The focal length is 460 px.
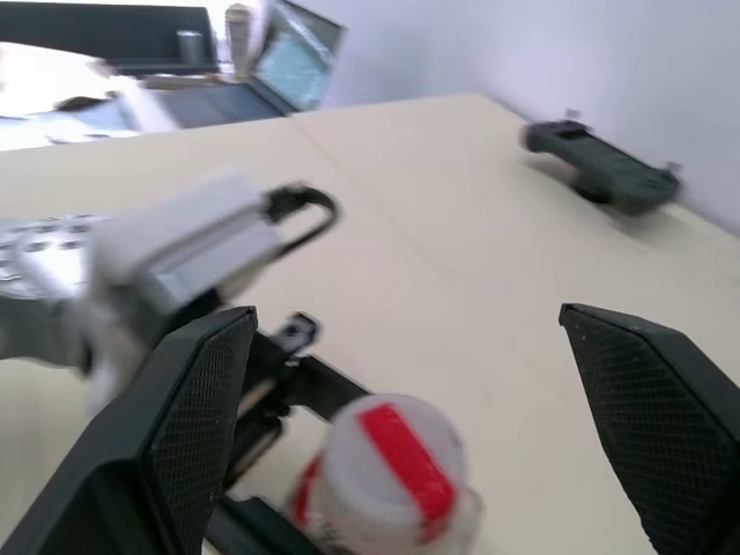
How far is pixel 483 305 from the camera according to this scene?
0.419 m

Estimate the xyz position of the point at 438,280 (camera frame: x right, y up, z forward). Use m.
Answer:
(0.071, -0.003, 0.443)

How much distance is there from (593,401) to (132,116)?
112.6 centimetres

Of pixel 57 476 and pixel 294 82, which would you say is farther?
pixel 294 82

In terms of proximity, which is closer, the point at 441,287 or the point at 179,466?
the point at 179,466

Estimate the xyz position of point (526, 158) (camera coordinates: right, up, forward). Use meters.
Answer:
(0.236, 0.174, 0.665)

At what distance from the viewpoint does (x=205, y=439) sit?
2.86 inches

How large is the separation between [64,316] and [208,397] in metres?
0.139

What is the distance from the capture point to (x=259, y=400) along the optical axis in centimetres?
17.8

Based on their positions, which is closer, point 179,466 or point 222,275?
point 179,466

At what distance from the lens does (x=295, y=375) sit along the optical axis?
0.195 meters

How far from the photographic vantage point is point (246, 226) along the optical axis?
0.138 meters

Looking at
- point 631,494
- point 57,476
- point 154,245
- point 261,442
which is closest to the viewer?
point 57,476

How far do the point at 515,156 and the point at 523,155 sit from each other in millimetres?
15

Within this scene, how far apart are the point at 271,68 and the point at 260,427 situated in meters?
1.093

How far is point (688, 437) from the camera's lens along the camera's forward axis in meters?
0.064

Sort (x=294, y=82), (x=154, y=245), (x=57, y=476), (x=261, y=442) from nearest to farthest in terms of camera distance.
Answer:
(x=57, y=476)
(x=154, y=245)
(x=261, y=442)
(x=294, y=82)

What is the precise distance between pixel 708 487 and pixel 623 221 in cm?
57.2

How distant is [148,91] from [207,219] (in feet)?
3.711

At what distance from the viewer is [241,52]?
3.642 ft

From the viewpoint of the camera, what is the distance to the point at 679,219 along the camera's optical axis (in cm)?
57.1

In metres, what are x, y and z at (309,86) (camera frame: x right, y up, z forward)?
(-0.123, 0.419, 0.992)

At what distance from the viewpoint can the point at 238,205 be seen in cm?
13.4
